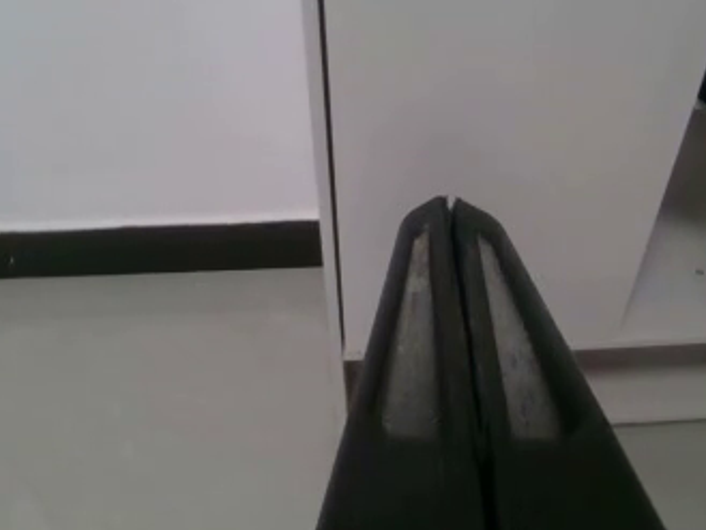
[INFO] the surface at (89,520) to the surface at (284,398) dist: 0.22 m
[INFO] depth reading for the surface at (393,162): 0.47 m
[INFO] distant one of the surface at (89,520), the surface at (355,307): the surface at (89,520)
[INFO] the surface at (151,468) range from camera: 0.73 m
[INFO] estimated depth of the surface at (284,398): 0.78 m
[INFO] the surface at (696,391) z distance from camera: 0.74 m
[INFO] the surface at (496,97) observed depth: 0.44 m
[INFO] Euclidean distance the surface at (355,307) to the surface at (696,391): 0.42 m
